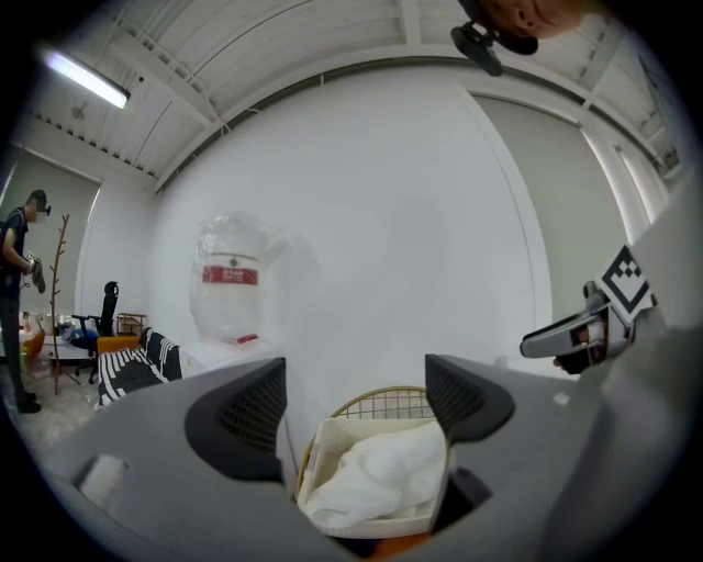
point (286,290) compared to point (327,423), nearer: point (327,423)
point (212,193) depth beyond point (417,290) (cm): 41.3
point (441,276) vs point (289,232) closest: point (441,276)
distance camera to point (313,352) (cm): 56.7
